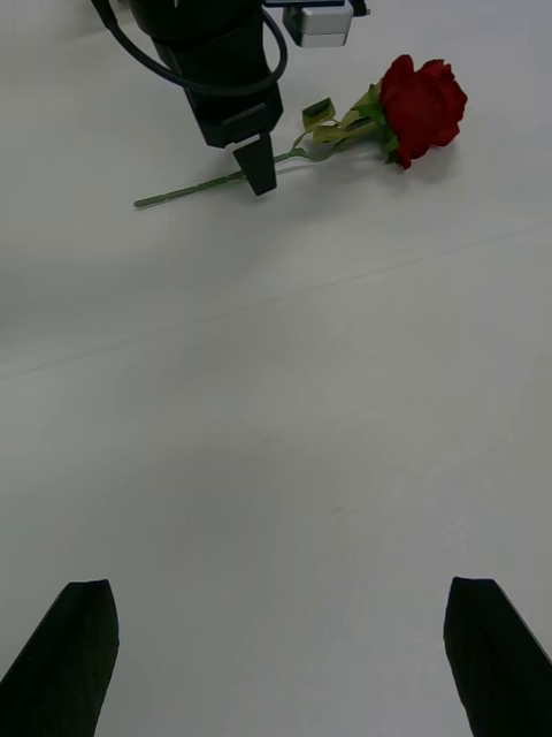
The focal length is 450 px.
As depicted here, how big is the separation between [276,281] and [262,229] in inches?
2.30

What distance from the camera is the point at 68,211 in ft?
1.514

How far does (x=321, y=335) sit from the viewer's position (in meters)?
0.367

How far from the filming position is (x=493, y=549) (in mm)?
292

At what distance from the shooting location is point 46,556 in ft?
1.093

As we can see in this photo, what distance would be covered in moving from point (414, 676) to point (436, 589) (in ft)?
0.171

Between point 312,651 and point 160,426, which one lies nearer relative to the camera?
point 312,651

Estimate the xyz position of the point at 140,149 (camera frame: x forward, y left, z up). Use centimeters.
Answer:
(48.0, 13.8, 23.6)

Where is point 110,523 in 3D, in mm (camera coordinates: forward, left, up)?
(335, 119, -114)

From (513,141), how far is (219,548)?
43.5cm

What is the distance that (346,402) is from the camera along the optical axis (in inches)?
13.50

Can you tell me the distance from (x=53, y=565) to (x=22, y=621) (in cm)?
4.0

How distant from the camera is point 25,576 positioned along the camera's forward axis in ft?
1.083

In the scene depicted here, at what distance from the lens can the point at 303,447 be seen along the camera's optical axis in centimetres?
33.5

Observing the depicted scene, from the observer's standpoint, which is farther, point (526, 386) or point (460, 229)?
point (460, 229)

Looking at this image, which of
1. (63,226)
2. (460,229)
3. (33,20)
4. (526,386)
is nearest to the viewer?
(526,386)

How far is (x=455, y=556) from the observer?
0.293 metres

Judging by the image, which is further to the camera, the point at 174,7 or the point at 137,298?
the point at 137,298

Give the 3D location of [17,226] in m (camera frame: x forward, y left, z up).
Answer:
(0.465, 0.262, 0.149)

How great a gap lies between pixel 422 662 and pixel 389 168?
1.299 ft

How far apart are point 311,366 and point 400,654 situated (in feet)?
0.664

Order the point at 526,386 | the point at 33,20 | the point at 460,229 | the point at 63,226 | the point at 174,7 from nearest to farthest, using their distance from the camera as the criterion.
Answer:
the point at 174,7 < the point at 526,386 < the point at 460,229 < the point at 63,226 < the point at 33,20

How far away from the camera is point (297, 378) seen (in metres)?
0.356
